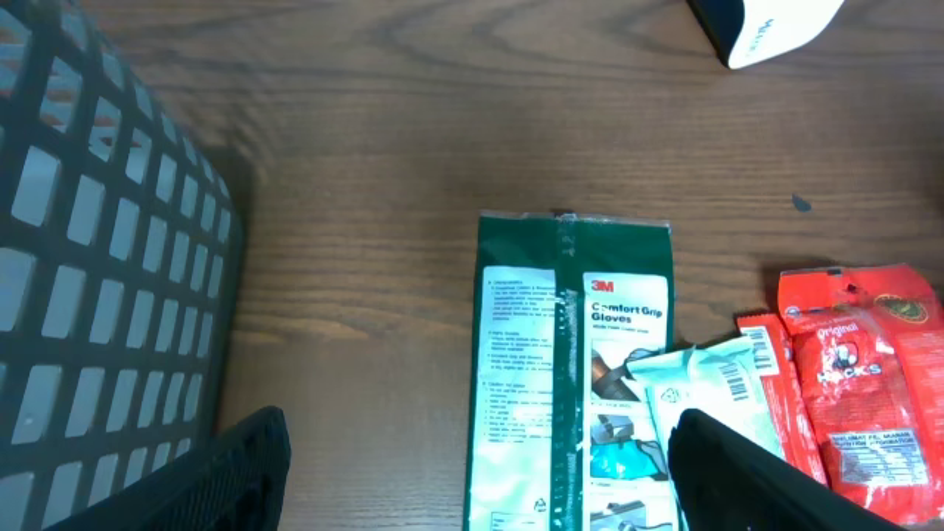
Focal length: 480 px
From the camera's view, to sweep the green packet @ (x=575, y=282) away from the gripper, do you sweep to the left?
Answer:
no
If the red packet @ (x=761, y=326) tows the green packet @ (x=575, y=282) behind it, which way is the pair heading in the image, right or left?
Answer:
right
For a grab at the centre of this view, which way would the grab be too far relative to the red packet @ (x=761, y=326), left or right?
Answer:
left
